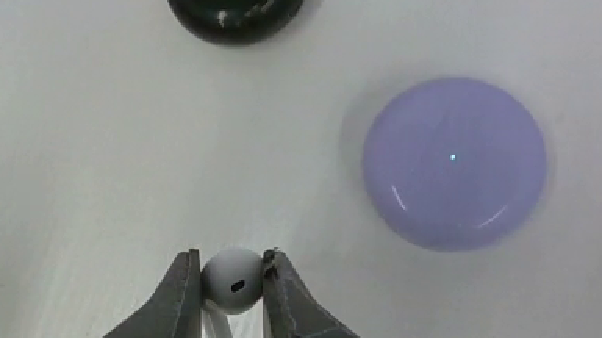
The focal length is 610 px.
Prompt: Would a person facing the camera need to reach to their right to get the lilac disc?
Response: no

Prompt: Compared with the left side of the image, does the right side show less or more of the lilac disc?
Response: more

